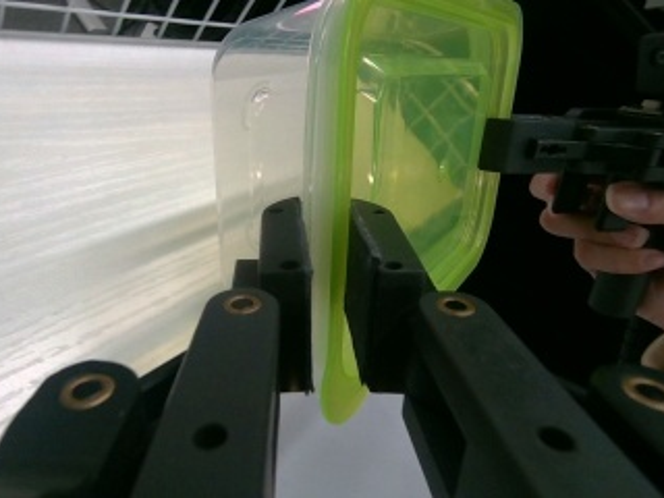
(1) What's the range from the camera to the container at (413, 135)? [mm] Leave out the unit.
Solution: 201
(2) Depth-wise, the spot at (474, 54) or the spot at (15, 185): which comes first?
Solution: spot at (474, 54)
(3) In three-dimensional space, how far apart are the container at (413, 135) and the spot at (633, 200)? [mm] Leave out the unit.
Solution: 104
